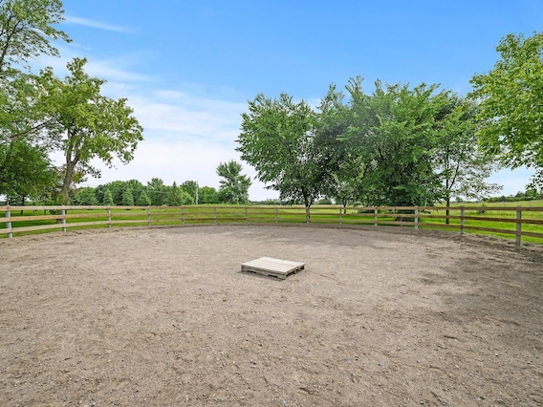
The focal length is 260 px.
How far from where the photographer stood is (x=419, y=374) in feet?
7.59

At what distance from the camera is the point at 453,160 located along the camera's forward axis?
61.1 feet

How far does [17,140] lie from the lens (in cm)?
1465

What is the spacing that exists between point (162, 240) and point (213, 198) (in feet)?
155

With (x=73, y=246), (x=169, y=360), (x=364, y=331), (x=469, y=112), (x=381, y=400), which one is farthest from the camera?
(x=469, y=112)

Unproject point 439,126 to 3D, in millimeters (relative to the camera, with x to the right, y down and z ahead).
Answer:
(11107, -5106, 17772)

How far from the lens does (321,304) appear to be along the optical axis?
12.4 ft

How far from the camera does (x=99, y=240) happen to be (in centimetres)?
967

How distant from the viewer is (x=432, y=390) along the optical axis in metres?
2.12

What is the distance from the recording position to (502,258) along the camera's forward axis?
7.11 meters

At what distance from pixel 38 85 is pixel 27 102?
1913 mm

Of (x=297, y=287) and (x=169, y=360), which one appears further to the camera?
(x=297, y=287)

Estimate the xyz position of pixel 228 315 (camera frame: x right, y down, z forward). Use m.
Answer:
(-0.55, 1.45, 3.33)

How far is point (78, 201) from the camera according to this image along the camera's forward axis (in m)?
59.3

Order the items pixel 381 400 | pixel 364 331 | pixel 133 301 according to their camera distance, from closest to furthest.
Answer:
pixel 381 400 → pixel 364 331 → pixel 133 301

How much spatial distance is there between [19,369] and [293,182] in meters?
16.7

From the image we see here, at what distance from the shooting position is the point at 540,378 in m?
2.35

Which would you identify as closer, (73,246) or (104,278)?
(104,278)

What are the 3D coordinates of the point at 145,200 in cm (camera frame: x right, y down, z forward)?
(-3034, -77, 6130)

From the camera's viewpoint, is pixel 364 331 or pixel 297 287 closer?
pixel 364 331

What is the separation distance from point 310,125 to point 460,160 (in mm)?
10497

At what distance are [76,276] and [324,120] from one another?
53.7ft

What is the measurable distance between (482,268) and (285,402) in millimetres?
6152
